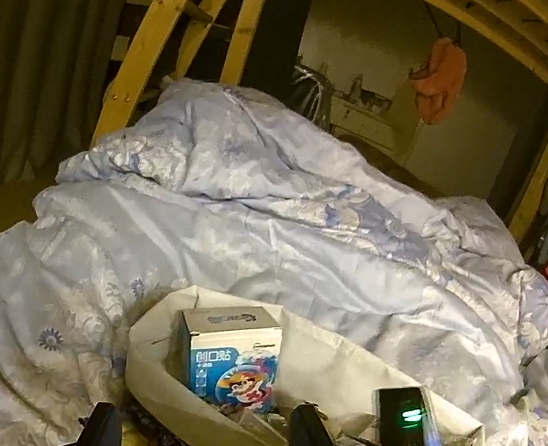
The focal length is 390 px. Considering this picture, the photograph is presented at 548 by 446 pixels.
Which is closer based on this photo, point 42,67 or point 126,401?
point 126,401

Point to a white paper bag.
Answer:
(333, 363)

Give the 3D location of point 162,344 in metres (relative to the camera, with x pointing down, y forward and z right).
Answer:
(0.112, 0.341, -0.103)

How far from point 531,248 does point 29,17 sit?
2.064 metres

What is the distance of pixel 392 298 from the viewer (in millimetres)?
582

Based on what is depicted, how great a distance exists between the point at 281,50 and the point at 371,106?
4.466 ft

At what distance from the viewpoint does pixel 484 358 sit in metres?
0.532

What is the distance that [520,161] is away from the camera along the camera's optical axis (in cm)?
253.2

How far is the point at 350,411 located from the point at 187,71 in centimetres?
113.6

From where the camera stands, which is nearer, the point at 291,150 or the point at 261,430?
the point at 261,430

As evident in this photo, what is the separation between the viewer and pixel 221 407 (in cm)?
33.3

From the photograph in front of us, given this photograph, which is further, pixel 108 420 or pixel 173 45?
pixel 173 45

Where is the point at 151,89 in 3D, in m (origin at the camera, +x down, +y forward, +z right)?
(-0.342, 0.901, -0.285)

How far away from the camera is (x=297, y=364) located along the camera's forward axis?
1.319 ft

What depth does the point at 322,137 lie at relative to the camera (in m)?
0.759

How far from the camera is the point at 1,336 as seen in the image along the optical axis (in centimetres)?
27.1

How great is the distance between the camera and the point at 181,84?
0.817 m

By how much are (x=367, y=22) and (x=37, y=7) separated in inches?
82.00
